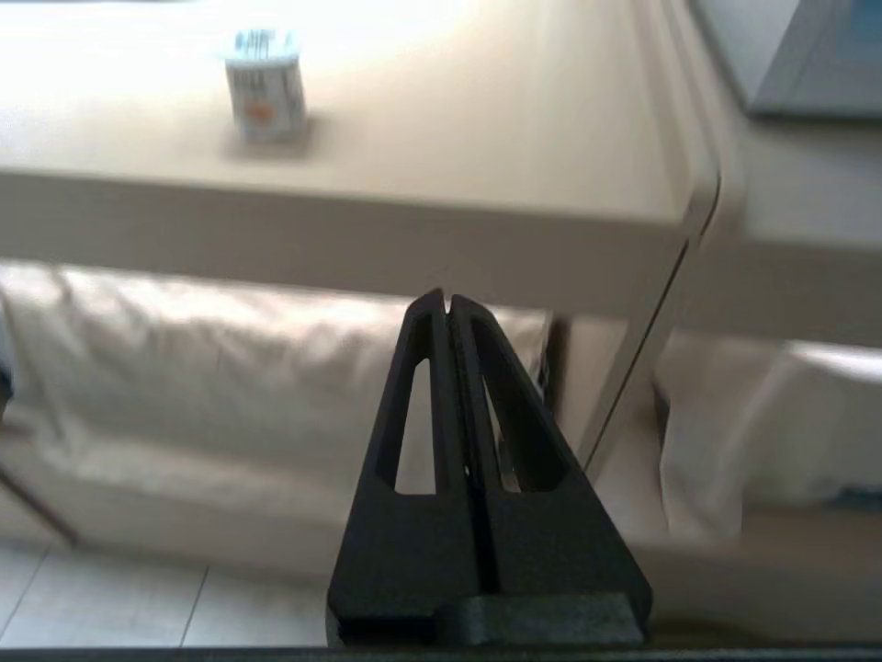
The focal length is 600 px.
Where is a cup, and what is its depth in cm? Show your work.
Location: (265, 86)
Endpoints: (230, 90), (301, 81)
Size in pixels = √((301 - 230)² + (90 - 81)²) = 72 px
Physical size ≈ 4.8 cm
Depth = focal length · physical size / size in pixels = 600 · 4.8 / 72 = 40.0 cm
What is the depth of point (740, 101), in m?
0.436
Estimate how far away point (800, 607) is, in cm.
80.4
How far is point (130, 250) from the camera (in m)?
0.459
